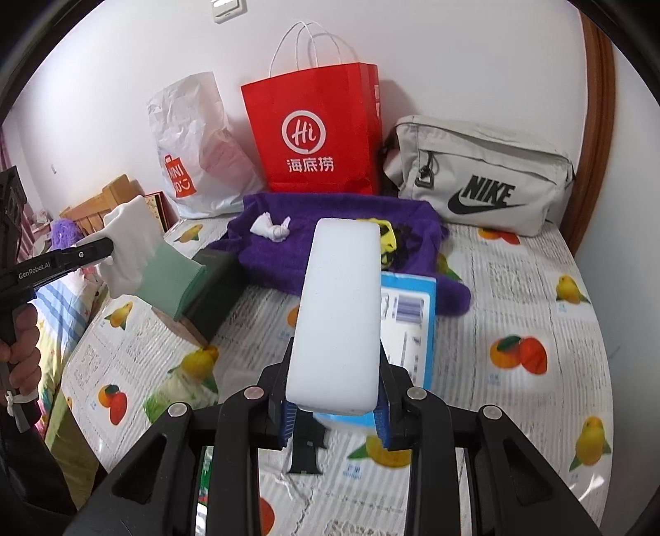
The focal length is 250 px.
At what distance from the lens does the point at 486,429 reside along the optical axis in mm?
56

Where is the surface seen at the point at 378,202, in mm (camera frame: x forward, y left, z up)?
(425, -75, 136)

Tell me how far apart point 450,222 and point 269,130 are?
14.75 inches

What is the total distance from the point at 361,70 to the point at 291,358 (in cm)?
41.5

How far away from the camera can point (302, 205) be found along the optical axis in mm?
470

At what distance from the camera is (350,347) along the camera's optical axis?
8.1 centimetres

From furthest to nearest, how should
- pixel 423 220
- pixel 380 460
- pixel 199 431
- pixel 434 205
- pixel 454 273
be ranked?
pixel 434 205 > pixel 423 220 > pixel 454 273 > pixel 380 460 > pixel 199 431

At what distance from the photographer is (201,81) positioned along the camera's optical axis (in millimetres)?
313

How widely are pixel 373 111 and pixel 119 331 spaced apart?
59.7cm

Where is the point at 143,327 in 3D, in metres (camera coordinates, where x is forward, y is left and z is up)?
(0.324, 0.314, -0.077)

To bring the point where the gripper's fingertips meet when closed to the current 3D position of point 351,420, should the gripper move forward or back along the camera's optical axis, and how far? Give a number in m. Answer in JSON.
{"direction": "forward", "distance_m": 0.038}

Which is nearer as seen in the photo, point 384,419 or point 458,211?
point 384,419

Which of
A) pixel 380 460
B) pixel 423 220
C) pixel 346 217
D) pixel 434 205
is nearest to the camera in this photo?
pixel 380 460

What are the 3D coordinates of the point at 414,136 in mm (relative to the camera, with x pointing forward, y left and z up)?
(361, -132, 240)

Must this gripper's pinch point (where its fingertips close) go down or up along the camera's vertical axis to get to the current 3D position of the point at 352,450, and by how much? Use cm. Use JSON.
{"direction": "down", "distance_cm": 11.9}

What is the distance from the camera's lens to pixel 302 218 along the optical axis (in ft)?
1.516

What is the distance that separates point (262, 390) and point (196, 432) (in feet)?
0.092

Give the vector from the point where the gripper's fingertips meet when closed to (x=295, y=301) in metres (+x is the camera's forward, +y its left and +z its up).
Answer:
(0.200, 0.053, 0.009)

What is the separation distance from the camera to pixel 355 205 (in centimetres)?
44.2

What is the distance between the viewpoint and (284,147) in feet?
1.392

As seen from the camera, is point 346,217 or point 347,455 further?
point 346,217

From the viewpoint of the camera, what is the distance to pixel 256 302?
336 mm

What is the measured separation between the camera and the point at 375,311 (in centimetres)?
8.9

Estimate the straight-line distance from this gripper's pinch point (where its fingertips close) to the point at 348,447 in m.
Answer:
0.135

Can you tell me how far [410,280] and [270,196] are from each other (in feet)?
1.166

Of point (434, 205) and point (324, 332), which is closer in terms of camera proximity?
point (324, 332)

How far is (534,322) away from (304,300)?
12.51 inches
